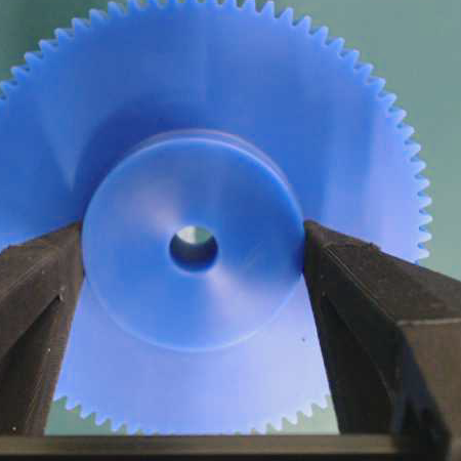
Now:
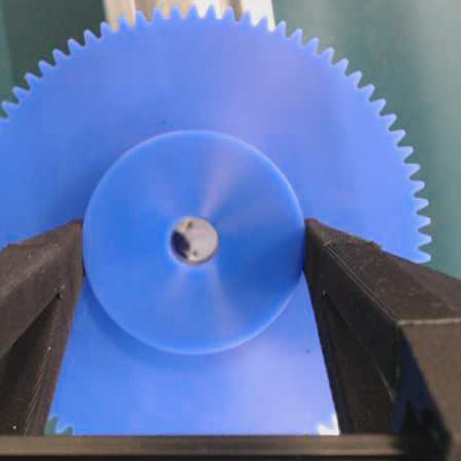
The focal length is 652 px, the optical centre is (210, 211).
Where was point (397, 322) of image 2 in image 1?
on the gripper
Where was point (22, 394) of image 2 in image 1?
on the gripper
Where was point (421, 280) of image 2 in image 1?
on the gripper
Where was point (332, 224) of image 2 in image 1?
moved
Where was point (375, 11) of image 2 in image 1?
out of view
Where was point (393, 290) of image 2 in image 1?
on the gripper
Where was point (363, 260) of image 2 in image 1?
on the gripper
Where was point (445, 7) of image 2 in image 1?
out of view
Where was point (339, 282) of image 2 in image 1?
on the gripper
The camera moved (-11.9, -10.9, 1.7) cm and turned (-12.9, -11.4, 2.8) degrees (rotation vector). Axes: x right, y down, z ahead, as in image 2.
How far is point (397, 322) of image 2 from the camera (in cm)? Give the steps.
Same point in image 1: it moves with the camera, so can't triangulate
Estimated depth: about 10.0 cm
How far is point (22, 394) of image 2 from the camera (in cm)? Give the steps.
Same point in image 1: it moves with the camera, so can't triangulate
Estimated depth: about 12.9 cm
